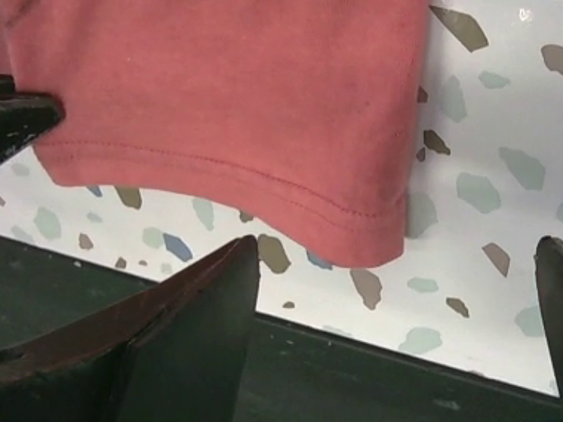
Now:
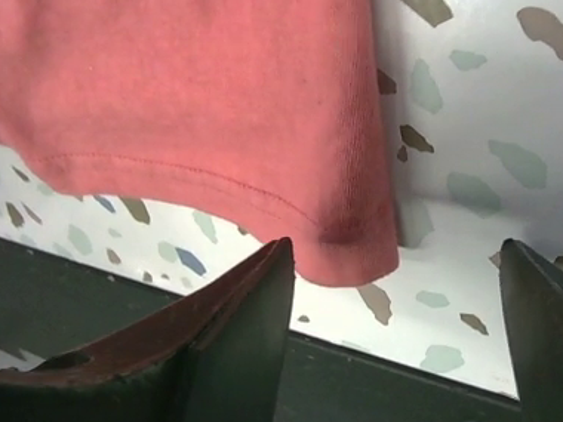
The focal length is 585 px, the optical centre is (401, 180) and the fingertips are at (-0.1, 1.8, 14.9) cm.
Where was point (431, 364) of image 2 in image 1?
[410, 346]
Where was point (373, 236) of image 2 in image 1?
[390, 224]
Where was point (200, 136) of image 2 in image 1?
[231, 130]
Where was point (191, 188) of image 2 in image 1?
[208, 178]
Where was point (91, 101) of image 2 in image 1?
[124, 90]
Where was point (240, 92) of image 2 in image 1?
[282, 92]
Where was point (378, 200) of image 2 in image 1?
[399, 193]
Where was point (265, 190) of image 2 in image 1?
[290, 181]
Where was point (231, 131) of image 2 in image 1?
[266, 126]
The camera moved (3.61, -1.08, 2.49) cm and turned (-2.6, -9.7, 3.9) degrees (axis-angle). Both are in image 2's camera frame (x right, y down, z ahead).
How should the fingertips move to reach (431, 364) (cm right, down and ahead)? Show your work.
Same point in image 1: (410, 346)
Lens distortion: small
With the camera's turn undone = (410, 346) rotated by (2.6, 9.7, -3.9) degrees = (520, 316)
Shift in x = 520 - 431 = 89 px
Pixels from centre = 520 - 401 = 119 px
Depth = (focal length × move right - pixels from centre × move ahead) / shift = (585 × 3.61 - 119 × 2.49) / 89 = (2111.85 - 296.31) / 89 = 1815.54 / 89 = 20.4 cm
Right of the camera = (x - centre x) × depth / focal length = (431 - 401) × 20.4 / 585 = 1.0 cm
Down from the camera = (y - centre y) × depth / focal length = (364 - 180) × 20.4 / 585 = 6.4 cm
From the fingertips = (right, down, depth) - fingertips = (1.0, 6.4, 20.4) - (-0.1, 1.8, 14.9) = (1.1, 4.6, 5.5) cm
Between the fingers? no
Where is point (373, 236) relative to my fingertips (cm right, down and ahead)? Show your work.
Same point in image 1: (390, 224)
Lens distortion: small
With the camera's turn undone = (390, 224) rotated by (2.6, 9.7, -3.9) degrees = (492, 195)
Shift in x = 492 - 373 = 119 px
Pixels from centre = 492 - 401 = 91 px
Depth = (focal length × move right - pixels from centre × move ahead) / shift = (585 × 3.61 - 91 × 2.49) / 119 = (2111.85 - 226.59) / 119 = 1885.26 / 119 = 15.8 cm
Right of the camera = (x - centre x) × depth / focal length = (373 - 401) × 15.8 / 585 = -0.8 cm
Down from the camera = (y - centre y) × depth / focal length = (236 - 180) × 15.8 / 585 = 1.5 cm
From the fingertips = (right, down, depth) - fingertips = (-0.8, 1.5, 15.8) - (-0.1, 1.8, 14.9) = (-0.7, -0.3, 0.9) cm
Between the fingers? maybe
